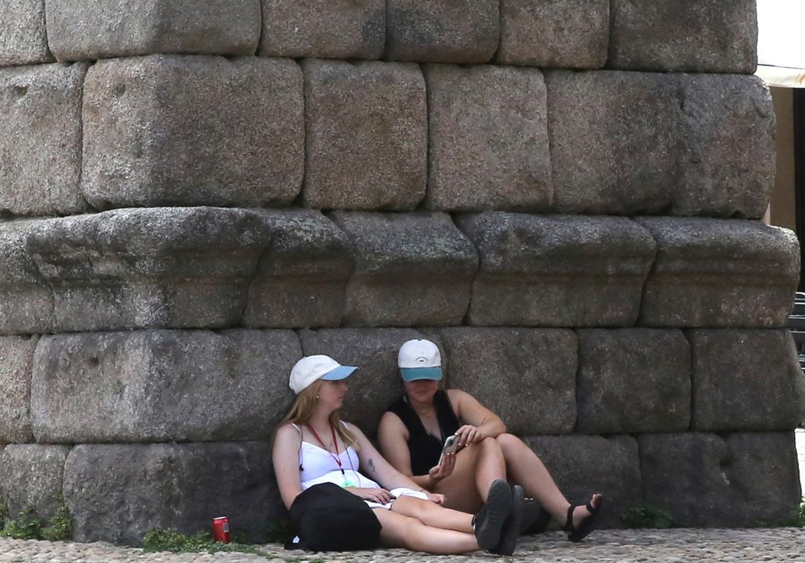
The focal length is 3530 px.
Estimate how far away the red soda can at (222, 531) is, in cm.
1560.2
